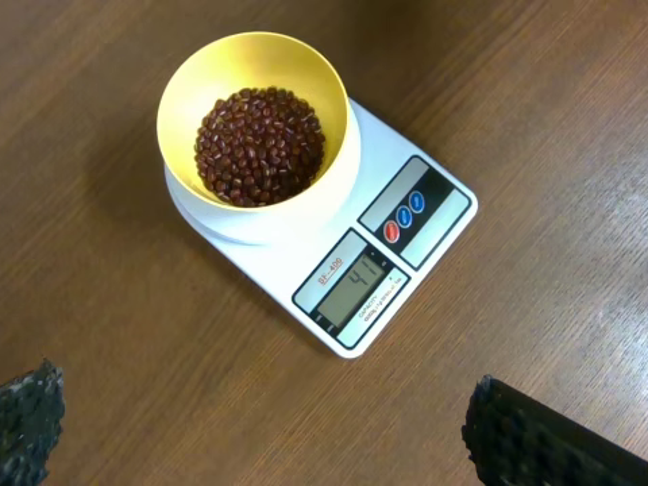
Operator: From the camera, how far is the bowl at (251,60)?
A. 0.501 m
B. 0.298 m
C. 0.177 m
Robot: B
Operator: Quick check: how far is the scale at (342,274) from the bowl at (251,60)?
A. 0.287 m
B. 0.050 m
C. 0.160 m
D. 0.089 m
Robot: C
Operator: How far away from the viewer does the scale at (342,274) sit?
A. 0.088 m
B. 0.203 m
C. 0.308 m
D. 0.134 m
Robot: C
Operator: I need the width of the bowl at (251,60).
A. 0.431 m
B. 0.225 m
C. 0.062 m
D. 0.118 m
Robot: D
